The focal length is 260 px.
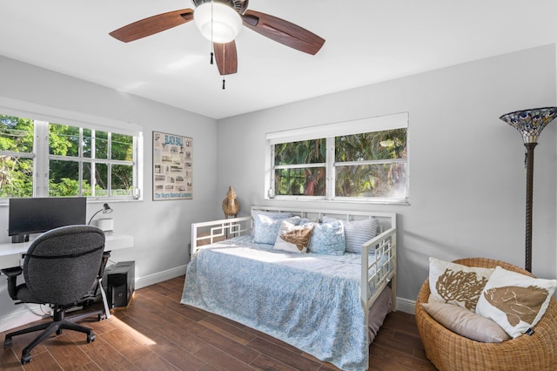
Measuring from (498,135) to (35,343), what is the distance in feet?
13.0

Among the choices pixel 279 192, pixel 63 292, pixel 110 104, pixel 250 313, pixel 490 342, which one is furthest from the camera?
pixel 279 192

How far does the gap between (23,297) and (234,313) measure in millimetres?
1611

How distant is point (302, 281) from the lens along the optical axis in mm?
2115

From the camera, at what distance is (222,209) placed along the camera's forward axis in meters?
4.09

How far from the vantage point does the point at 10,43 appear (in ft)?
6.79

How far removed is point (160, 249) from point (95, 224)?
88 centimetres

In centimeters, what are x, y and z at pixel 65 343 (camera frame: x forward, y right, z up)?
(205, -169, -125)

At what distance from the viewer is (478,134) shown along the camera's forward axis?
2.29 metres

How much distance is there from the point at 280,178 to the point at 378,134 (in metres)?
1.42

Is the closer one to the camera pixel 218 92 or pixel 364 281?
pixel 364 281

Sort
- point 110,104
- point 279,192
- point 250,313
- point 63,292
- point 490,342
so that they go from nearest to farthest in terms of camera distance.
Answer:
point 490,342 → point 63,292 → point 250,313 → point 110,104 → point 279,192

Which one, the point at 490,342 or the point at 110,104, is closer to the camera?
the point at 490,342

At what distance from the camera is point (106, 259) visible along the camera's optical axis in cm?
234

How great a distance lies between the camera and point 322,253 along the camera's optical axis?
2650 mm

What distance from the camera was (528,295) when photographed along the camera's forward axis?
1.60 meters

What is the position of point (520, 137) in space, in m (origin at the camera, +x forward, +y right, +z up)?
(2.13, 1.99, 0.40)

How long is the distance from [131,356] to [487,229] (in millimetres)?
3042

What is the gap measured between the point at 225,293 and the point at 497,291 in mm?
2165

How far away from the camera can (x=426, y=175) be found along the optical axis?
253 centimetres

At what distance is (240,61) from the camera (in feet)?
7.55

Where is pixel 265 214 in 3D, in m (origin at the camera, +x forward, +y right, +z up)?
(3.31, -0.16, -0.37)

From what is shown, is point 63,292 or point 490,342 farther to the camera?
point 63,292
